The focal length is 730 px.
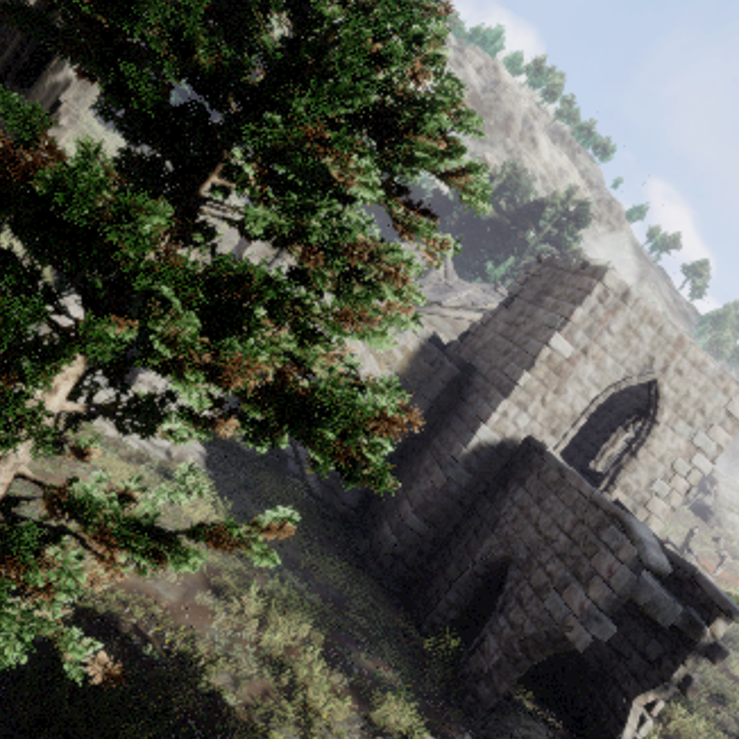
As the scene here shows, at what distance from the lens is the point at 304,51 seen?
17.3 feet

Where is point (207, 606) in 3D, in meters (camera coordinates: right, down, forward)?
(-2.98, 4.28, 13.86)

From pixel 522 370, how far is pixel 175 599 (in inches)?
385

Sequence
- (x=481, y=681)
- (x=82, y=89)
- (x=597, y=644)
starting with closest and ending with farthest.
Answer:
(x=82, y=89)
(x=481, y=681)
(x=597, y=644)

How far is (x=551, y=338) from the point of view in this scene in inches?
717

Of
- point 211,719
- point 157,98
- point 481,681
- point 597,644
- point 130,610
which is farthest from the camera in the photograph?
point 597,644

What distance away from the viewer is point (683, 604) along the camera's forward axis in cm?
1595

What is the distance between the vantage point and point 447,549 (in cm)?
1874

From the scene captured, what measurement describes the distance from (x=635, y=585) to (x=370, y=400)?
950 cm

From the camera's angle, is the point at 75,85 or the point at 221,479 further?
the point at 221,479

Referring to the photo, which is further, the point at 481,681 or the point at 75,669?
the point at 481,681

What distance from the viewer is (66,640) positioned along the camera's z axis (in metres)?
7.31

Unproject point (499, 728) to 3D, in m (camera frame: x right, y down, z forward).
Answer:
(2.49, 6.74, 14.53)

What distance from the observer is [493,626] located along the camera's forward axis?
50.9 ft

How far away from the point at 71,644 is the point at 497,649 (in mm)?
9796

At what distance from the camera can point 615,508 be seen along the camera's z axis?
14.4 m

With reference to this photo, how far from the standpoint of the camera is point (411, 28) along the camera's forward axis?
588cm

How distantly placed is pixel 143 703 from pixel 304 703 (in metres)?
3.10

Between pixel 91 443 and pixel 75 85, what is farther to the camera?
pixel 75 85

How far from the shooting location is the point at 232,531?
6.47 meters

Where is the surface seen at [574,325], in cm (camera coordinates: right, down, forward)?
(520, -120, 1830)

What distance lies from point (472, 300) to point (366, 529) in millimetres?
12229

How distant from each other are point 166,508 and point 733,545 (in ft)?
183
